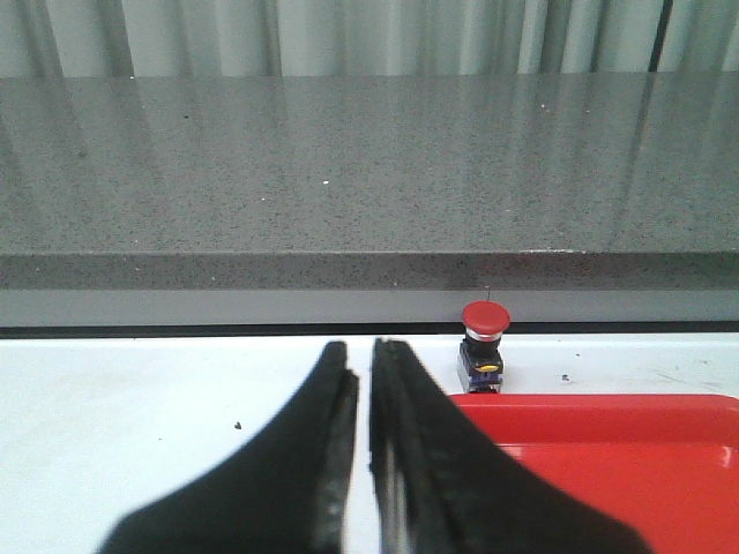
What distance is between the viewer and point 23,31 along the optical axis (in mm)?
1047

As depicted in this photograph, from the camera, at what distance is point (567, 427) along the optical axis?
0.430 meters

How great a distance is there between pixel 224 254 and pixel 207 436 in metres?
0.156

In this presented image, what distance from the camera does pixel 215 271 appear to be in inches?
20.53

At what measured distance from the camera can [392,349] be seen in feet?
0.366

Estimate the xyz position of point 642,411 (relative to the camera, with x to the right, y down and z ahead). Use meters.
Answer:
(0.202, 0.119, 0.424)

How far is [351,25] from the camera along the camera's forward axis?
3.481 ft

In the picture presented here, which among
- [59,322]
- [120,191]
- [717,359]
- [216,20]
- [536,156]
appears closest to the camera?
[717,359]

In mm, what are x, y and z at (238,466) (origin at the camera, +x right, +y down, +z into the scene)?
(-16, 27, 71)

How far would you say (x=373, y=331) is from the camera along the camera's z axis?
559 millimetres

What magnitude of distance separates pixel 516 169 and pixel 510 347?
0.231m

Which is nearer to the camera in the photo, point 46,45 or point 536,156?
point 536,156

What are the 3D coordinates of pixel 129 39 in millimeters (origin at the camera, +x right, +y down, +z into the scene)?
(-439, -387, 1043)

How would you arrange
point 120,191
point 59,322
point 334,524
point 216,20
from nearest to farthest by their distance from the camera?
point 334,524, point 59,322, point 120,191, point 216,20

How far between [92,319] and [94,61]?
0.721 meters

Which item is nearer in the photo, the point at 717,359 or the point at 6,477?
the point at 6,477

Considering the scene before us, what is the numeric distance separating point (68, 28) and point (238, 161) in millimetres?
580

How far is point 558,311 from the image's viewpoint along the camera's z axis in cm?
54.2

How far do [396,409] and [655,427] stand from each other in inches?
16.13

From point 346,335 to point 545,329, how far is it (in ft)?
0.638

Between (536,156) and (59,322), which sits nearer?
(59,322)

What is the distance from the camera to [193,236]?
0.537 m

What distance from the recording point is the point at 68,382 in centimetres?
50.5
